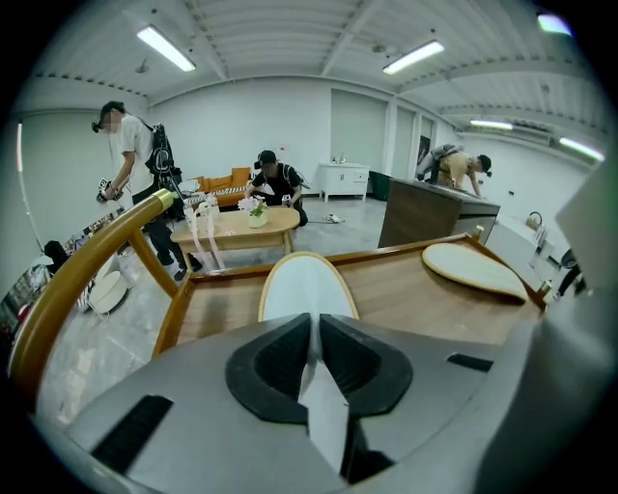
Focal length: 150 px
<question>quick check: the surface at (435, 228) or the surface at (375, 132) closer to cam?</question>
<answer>The surface at (435, 228).</answer>
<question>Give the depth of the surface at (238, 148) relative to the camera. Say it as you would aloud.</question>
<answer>Two hundred forty-two centimetres.</answer>
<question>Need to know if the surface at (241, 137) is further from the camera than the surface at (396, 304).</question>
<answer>Yes.</answer>
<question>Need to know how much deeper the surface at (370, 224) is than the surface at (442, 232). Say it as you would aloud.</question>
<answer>One hundred fifty-two centimetres.</answer>
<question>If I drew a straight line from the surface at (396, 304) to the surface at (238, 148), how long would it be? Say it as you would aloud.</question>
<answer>Three hundred forty-one centimetres.</answer>
